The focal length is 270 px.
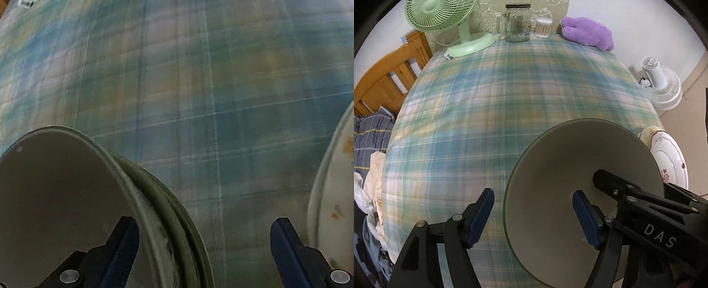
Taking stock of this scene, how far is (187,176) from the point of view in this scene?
0.186 metres

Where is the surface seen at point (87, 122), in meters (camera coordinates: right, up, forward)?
(-0.081, 0.019, 0.236)

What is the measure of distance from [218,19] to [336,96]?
124 millimetres

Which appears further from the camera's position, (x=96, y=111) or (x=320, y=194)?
(x=96, y=111)

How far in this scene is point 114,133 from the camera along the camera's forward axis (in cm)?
22.0

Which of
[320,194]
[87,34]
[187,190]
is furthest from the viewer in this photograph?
[87,34]

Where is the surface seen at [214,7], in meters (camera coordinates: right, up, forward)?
(0.033, 0.129, 0.232)

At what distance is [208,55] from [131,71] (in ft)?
0.231

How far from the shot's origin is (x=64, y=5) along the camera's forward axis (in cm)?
33.6

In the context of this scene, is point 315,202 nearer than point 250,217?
Yes

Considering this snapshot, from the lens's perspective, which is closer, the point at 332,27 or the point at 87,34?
the point at 332,27

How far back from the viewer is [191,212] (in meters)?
0.175

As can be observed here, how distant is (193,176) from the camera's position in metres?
0.184

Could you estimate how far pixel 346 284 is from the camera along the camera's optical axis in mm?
62

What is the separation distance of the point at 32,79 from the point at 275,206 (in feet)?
0.992

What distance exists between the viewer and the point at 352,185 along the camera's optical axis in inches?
4.27

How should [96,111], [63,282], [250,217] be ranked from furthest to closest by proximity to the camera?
[96,111] → [250,217] → [63,282]

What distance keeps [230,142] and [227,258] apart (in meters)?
0.077

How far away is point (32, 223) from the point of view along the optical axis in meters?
0.136

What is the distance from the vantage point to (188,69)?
21.6 cm

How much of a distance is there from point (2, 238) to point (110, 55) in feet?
0.634

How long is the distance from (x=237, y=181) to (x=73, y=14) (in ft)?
0.994

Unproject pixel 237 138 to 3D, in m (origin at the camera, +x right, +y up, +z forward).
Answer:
(0.041, 0.004, 0.182)
